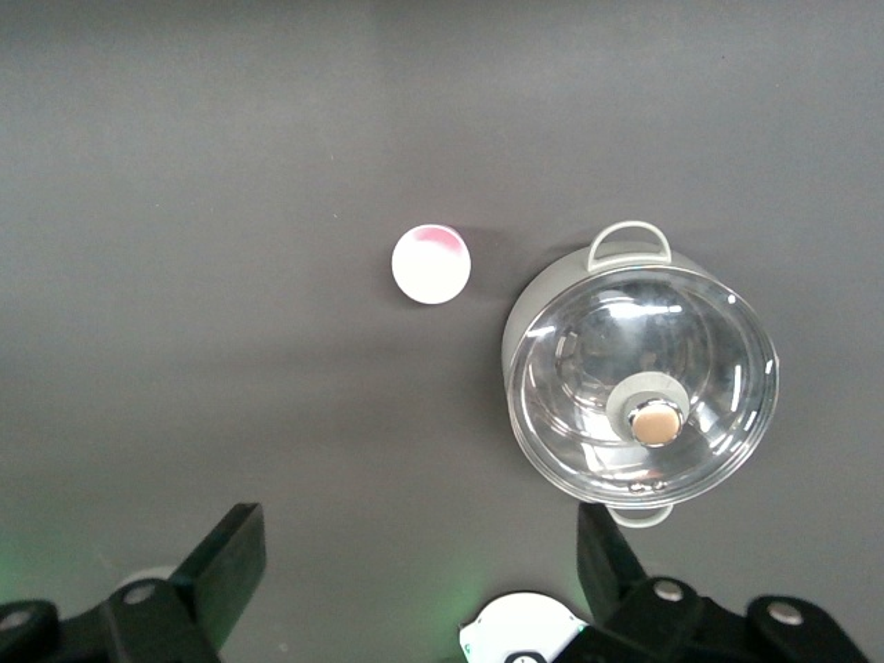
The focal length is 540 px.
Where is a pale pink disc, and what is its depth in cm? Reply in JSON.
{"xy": [433, 264], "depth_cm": 53.0}
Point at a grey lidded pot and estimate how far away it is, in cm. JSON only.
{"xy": [637, 398], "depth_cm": 43.8}
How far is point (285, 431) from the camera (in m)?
0.678
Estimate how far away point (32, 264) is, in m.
0.637
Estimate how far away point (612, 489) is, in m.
0.509
